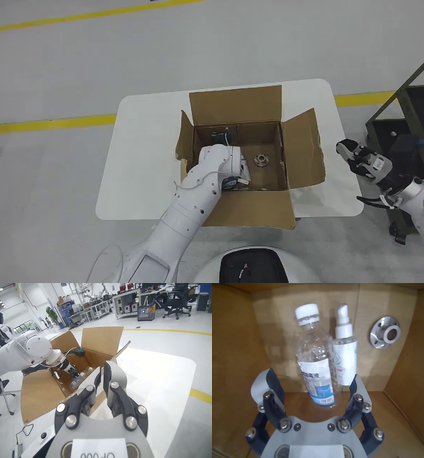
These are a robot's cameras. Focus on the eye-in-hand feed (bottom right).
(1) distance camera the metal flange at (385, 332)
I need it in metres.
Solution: 0.121 metres
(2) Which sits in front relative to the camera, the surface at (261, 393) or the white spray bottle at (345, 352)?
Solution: the surface at (261, 393)
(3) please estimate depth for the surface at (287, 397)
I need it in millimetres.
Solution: 207 millimetres
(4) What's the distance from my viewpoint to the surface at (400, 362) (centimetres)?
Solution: 15.9 centimetres
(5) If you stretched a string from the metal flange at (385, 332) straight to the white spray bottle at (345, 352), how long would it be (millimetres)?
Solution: 73 millimetres
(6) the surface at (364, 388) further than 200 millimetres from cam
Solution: nope
